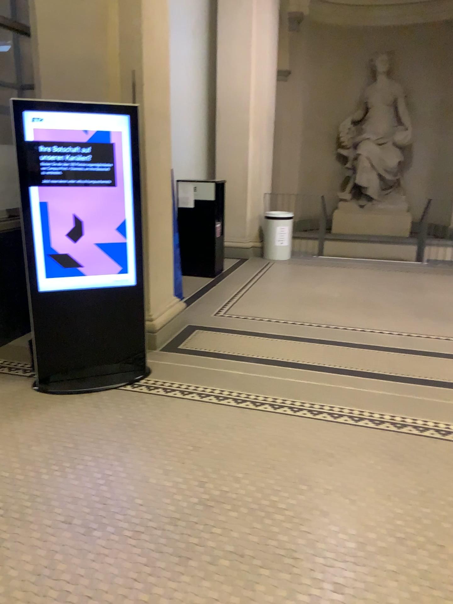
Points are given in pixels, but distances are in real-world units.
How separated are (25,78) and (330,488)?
11.6 ft

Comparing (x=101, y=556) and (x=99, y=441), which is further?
(x=99, y=441)

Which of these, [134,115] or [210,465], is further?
[134,115]

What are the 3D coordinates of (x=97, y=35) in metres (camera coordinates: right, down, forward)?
(-0.89, -1.80, 3.46)

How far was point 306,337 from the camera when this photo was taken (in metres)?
4.36

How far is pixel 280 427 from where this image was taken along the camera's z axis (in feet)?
9.63

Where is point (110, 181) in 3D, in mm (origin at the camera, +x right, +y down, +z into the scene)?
(-739, -732, 3227)

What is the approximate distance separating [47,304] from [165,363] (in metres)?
0.99

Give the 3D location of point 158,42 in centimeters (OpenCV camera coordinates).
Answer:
(-51, -191, 379)

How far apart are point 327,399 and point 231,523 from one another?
135cm

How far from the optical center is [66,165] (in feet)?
10.2

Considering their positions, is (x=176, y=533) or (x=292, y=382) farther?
(x=292, y=382)

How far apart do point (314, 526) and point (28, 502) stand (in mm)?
1272

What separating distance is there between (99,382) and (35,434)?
648mm

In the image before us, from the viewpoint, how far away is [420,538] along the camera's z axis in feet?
6.85

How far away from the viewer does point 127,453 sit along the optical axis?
8.65ft

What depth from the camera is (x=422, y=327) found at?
14.6 feet

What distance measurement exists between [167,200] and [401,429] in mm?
2545

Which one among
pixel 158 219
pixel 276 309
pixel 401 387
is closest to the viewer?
pixel 401 387

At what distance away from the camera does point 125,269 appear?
134 inches

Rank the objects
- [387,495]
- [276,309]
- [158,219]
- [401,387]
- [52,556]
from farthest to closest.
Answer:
[276,309], [158,219], [401,387], [387,495], [52,556]

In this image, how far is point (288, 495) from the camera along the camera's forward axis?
91.8 inches

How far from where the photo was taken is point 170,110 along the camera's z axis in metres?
4.74
